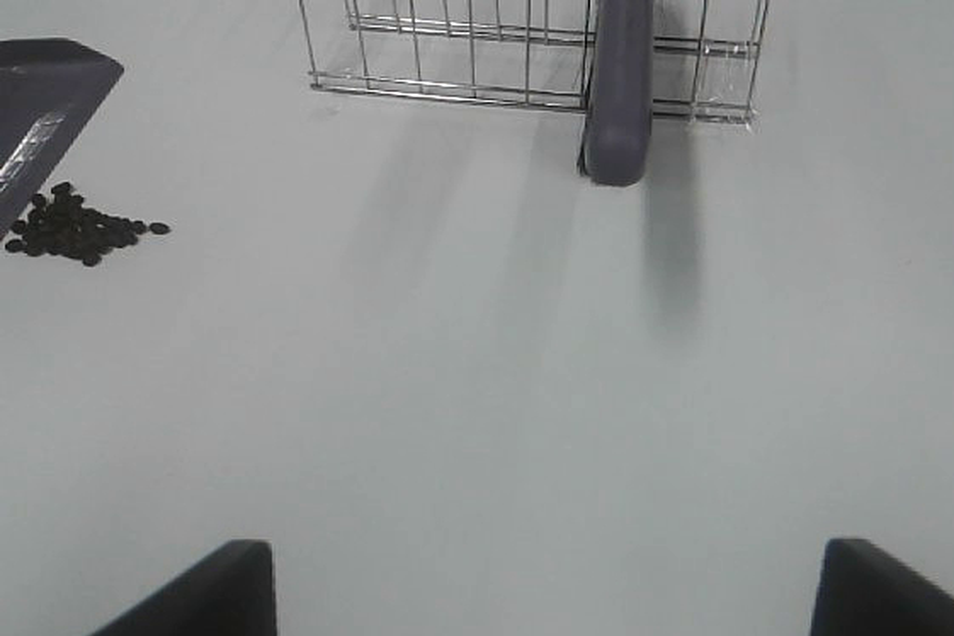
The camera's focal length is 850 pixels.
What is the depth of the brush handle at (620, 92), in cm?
37.8
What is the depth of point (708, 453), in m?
0.408
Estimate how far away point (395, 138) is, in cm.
55.4
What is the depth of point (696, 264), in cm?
48.5
